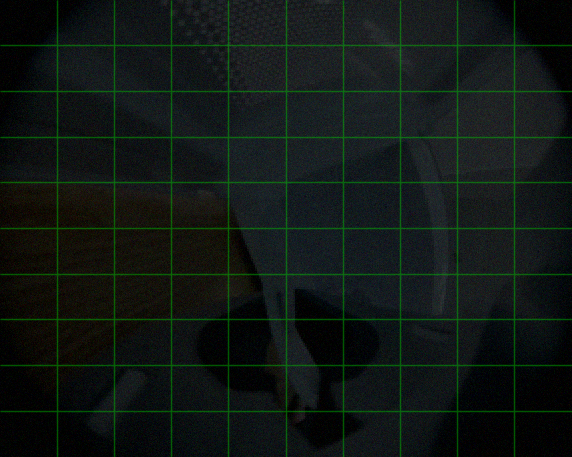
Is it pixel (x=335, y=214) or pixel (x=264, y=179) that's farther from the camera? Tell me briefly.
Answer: The farther one is pixel (x=335, y=214).
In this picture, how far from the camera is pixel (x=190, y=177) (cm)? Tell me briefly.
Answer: 7 cm.
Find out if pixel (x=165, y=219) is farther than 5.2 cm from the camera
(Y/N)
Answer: Y
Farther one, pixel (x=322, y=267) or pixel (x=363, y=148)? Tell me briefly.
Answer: Pixel (x=322, y=267) is the more distant one.
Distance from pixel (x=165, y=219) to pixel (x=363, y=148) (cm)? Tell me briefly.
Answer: About 18 cm apart.
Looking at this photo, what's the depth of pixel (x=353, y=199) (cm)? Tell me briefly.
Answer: Approximately 33 cm.
